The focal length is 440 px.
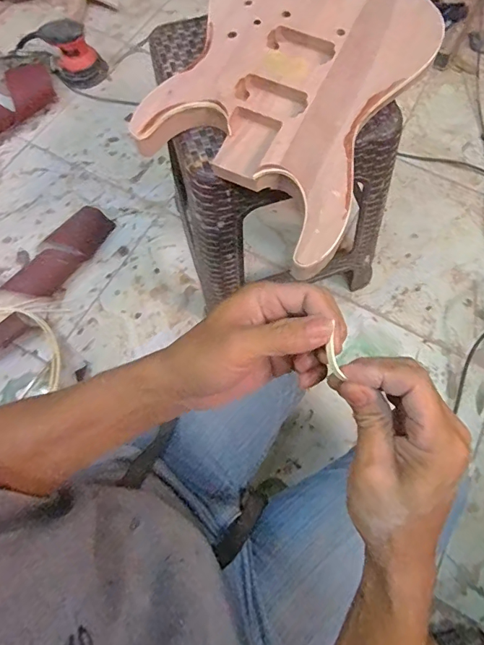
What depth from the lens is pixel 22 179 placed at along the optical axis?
1.047m

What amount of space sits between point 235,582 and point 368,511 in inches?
12.23

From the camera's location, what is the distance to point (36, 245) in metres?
0.995

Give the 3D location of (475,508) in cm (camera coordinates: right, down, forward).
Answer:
(41.3, 31.7, 79.7)

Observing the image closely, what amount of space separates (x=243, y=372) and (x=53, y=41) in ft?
3.589

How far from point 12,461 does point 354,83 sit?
48.4 cm

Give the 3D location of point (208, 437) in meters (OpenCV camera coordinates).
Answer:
(-0.041, 0.145, 0.624)

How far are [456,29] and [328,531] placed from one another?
3.899 feet

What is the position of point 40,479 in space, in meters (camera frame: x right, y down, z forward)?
(-0.155, 0.117, 0.386)

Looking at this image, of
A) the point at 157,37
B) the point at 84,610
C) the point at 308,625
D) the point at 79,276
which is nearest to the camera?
the point at 84,610

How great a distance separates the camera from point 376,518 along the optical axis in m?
0.274

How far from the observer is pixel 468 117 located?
39.38 inches

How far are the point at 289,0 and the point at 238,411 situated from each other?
561mm

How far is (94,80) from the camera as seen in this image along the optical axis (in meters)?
1.102

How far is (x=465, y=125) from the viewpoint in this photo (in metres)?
0.997

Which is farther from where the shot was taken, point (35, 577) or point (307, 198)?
point (307, 198)

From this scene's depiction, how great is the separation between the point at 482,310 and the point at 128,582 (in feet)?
2.657

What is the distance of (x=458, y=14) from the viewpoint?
3.162 feet

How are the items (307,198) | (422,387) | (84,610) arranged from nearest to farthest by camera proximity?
(422,387), (84,610), (307,198)

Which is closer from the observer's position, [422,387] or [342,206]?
[422,387]

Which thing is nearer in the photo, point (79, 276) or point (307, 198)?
point (307, 198)

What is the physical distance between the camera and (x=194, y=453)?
0.606 m

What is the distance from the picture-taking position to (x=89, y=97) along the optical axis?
1.099m
